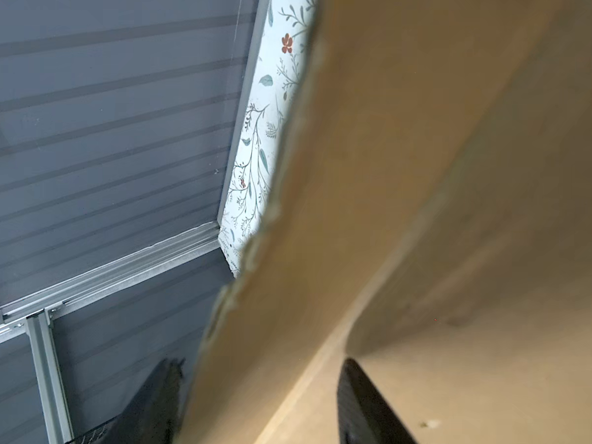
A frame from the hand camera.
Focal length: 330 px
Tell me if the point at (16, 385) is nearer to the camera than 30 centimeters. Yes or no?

No.

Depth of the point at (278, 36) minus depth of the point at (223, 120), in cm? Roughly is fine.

Roughly -18 centimeters.

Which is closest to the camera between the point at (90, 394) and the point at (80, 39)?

The point at (80, 39).

